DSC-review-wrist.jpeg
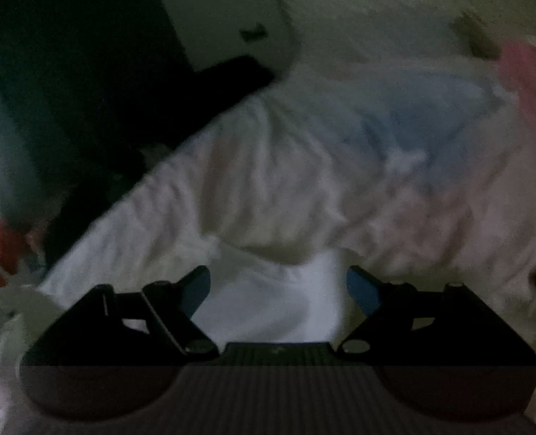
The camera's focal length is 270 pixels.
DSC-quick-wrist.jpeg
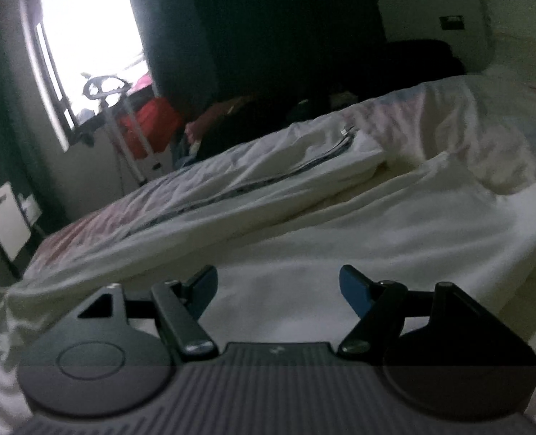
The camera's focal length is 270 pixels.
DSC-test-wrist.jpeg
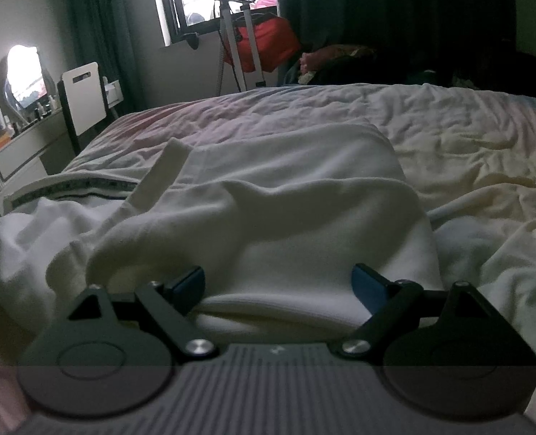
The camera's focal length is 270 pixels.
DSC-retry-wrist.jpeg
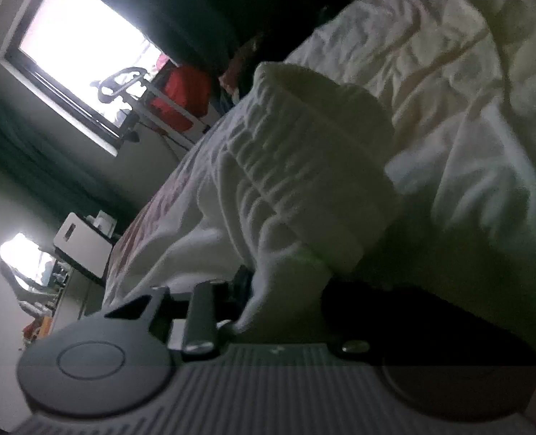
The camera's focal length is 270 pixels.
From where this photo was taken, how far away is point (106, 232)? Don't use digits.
Sixty-two inches
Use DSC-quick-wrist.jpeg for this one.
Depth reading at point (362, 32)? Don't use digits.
Fifty-six inches
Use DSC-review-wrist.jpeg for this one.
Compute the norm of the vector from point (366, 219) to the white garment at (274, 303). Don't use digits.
Six inches
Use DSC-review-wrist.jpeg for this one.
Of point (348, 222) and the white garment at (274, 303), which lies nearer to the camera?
The white garment at (274, 303)
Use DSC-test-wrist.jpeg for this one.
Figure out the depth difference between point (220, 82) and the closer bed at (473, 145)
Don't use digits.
Forty-nine inches
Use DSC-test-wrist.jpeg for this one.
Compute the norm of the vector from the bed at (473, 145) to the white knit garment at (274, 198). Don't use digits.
Fourteen inches
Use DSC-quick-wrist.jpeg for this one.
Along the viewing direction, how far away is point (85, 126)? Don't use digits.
Fifty-seven inches
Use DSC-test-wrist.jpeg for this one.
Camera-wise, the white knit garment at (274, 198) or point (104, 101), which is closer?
The white knit garment at (274, 198)
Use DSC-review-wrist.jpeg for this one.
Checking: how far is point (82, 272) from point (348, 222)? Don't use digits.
Twenty inches
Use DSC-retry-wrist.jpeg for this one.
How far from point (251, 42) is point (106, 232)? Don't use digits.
Fifty-nine inches
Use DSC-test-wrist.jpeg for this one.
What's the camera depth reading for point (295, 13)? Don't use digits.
Forty-six inches
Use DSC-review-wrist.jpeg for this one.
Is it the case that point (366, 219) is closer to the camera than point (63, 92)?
Yes
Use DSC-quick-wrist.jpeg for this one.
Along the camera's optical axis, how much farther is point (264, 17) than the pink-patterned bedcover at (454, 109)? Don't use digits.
Thirty-two inches
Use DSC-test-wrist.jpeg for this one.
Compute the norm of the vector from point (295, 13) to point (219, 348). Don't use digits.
Sixty-four inches
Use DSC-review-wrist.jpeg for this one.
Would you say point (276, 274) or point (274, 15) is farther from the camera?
Point (274, 15)
